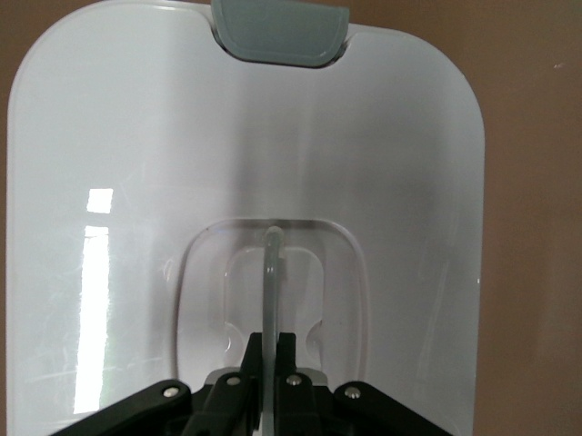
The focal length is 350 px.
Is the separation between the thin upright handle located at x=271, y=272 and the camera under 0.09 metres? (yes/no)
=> No.
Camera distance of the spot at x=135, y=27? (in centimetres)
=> Around 19.2 centimetres.
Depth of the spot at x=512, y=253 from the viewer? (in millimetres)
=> Around 352 millimetres.
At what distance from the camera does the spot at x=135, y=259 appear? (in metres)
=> Around 0.203 metres.
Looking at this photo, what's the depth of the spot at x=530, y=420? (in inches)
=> Around 14.5 inches.
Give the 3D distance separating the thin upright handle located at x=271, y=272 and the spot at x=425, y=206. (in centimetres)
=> Around 12.3 centimetres.
